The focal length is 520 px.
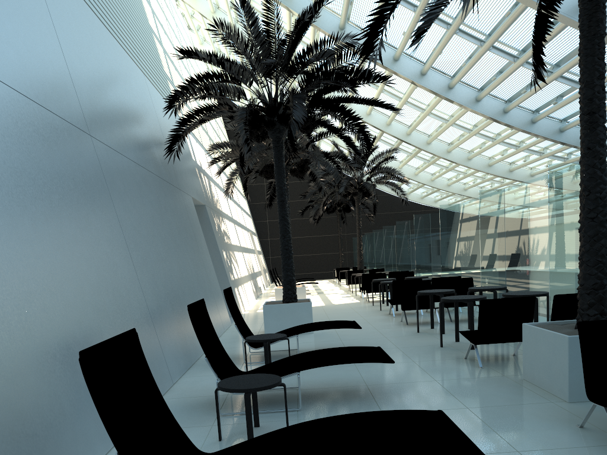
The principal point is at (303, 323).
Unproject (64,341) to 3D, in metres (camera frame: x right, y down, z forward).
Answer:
(-1.95, 0.15, 4.21)

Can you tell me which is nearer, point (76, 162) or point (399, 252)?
point (76, 162)

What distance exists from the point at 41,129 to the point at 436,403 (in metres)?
4.71

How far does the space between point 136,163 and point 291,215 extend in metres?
27.3

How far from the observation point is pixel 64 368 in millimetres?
4091

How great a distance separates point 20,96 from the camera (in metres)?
4.73

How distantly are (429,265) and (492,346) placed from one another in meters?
8.50

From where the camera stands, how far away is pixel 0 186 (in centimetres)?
392

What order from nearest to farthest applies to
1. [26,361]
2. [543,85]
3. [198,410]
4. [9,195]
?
[26,361] < [9,195] < [198,410] < [543,85]

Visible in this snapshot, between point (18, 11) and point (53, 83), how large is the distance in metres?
0.70

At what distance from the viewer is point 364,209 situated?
3156 centimetres

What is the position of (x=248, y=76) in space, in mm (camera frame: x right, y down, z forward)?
(-1035, -4674, 9756)

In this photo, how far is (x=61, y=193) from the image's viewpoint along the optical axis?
5.02 metres

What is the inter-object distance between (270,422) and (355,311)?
9506 millimetres

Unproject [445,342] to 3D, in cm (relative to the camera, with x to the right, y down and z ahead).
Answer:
(235, 32, 855)

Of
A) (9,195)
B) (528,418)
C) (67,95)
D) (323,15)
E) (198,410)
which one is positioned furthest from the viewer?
(323,15)

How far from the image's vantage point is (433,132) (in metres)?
21.9

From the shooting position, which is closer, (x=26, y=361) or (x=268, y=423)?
(x=26, y=361)

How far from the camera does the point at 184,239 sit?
1020cm

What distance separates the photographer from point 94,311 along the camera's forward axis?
497cm

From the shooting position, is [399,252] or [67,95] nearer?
[67,95]

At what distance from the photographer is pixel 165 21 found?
59.1ft

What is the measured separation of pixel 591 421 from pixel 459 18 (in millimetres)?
11516
